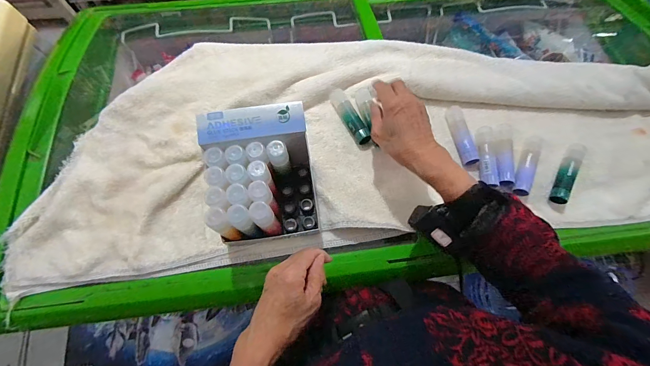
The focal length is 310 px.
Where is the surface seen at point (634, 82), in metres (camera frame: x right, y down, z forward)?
(0.503, -0.163, 0.495)

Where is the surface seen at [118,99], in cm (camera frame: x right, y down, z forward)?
(-30.4, -12.3, 44.9)

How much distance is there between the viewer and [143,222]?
1.347ft

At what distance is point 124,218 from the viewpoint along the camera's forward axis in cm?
41.0

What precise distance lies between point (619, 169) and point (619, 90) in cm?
13.2

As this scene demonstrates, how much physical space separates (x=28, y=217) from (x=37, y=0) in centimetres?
201.7

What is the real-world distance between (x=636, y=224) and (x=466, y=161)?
0.857ft

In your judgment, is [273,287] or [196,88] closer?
[273,287]

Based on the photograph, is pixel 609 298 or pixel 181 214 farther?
pixel 181 214

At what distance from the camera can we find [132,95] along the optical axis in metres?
0.455

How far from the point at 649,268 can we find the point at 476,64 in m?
1.737

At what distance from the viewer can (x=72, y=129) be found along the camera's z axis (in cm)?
51.2

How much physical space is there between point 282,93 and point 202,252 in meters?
0.260

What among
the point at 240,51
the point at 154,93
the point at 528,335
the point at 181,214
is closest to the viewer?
the point at 528,335

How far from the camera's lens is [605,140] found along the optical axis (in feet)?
1.595

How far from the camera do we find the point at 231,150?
35.4cm

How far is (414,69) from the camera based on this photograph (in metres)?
0.502

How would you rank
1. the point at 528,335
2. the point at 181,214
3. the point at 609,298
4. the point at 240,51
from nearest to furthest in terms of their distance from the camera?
the point at 528,335, the point at 609,298, the point at 181,214, the point at 240,51

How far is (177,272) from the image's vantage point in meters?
0.404

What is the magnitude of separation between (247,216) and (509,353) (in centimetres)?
25.6

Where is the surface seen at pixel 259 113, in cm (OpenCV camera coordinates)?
(-7.6, -8.1, 35.6)

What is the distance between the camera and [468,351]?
219mm

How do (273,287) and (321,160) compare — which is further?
(321,160)
